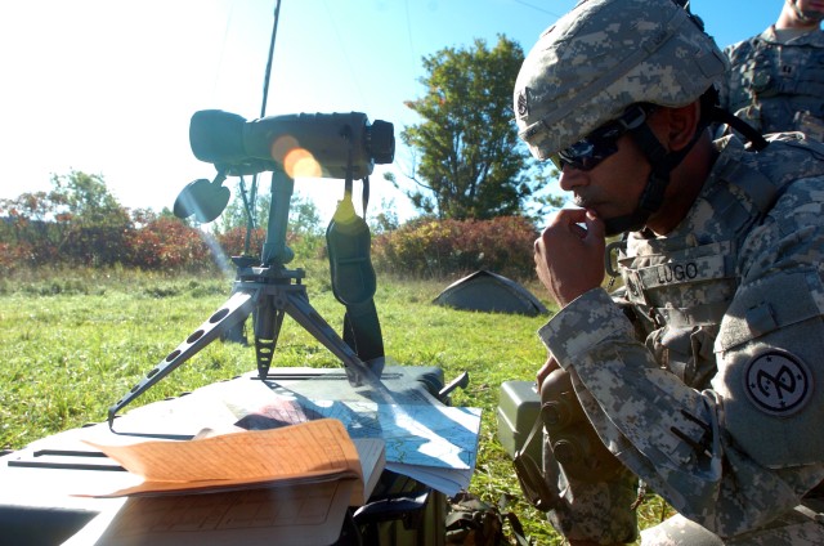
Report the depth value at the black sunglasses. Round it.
Estimated at 98 cm.
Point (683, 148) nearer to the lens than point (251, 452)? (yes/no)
no
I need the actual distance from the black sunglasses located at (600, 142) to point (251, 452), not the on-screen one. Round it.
I get 54 cm.
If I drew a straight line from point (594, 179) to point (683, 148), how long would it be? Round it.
I get 11 cm.
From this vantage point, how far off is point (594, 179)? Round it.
Its depth is about 99 cm.
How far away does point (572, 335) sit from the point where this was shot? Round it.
The depth is 93 cm.
